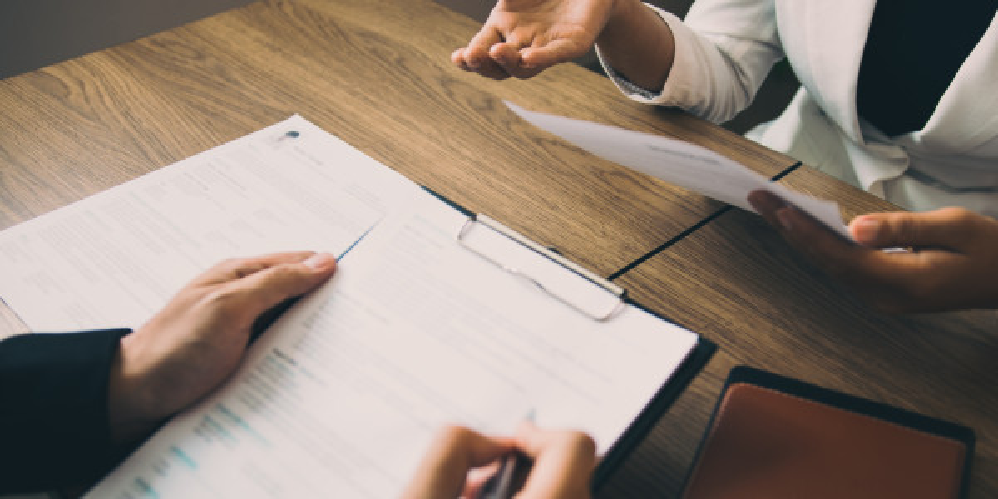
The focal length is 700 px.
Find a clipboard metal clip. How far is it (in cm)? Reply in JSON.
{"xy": [541, 268], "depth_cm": 50.1}
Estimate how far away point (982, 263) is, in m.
0.533
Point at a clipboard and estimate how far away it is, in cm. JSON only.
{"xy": [589, 306], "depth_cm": 47.7}
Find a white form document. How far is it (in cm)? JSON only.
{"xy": [679, 165], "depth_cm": 51.6}
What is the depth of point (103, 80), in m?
0.752
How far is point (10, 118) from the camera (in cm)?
68.7
